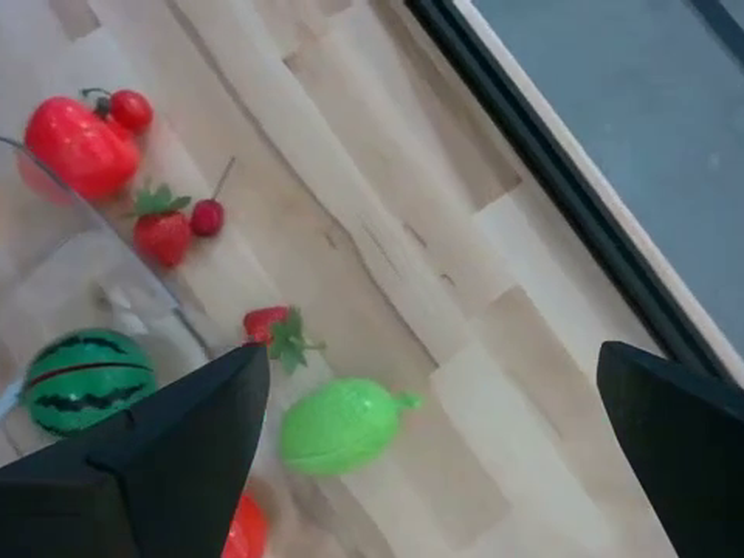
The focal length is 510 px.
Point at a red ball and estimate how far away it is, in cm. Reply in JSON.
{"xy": [250, 526], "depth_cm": 26.5}
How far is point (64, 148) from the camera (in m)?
0.28
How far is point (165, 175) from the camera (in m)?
0.32
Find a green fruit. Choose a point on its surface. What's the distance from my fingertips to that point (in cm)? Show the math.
Where the fingertips would meet: at (451, 362), depth ~ 10.9 cm
Green fruit: at (343, 420), depth ~ 26.6 cm
Forward = object depth - fingertip depth = 26.6 - 10.9 = 15.7 cm
Right of the fingertips ~ -4.1 cm
Down from the fingertips ~ 5.8 cm
Distance = sqrt(forward**2 + right**2 + down**2) = sqrt(15.7**2 + (-4.1)**2 + 5.8**2) = 17.2 cm
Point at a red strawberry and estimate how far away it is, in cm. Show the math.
Position in the image: (163, 237)
Opposite edges: (162, 185), (162, 265)
Span in pixels = 265 - 185 = 80 px
Real span ~ 4.8 cm
Distance from the camera = focal length * real span / span in pixels = 510 * 4.8 / 80 = 30.6 cm
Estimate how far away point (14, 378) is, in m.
0.30
